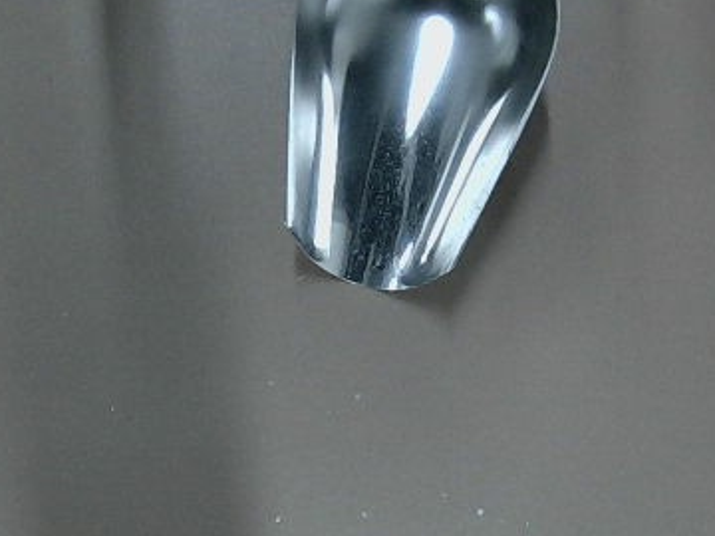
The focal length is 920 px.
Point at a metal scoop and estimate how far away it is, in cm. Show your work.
Location: (426, 22)
Edges: (290, 98), (530, 107)
Apparent span = √((530 − 290)² + (107 − 98)²) = 240 px
True span ≈ 9.2 cm
Depth = focal length × true span ÷ apparent span = 920 × 9.2 ÷ 240 = 35.3 cm
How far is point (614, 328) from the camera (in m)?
0.37
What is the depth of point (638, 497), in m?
0.38
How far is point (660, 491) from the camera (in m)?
0.38
